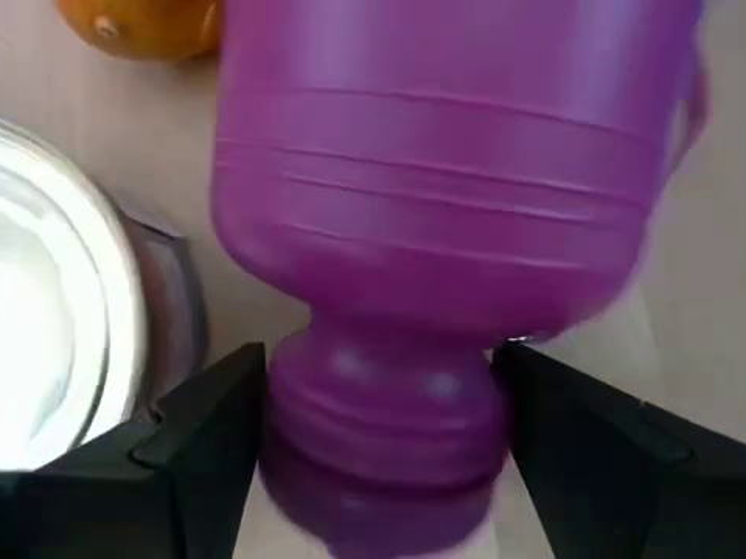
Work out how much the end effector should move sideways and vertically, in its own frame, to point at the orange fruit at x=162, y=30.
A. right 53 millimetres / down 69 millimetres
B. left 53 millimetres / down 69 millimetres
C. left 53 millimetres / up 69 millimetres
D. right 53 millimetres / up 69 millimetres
C
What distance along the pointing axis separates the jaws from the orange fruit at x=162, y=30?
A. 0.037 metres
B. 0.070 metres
A
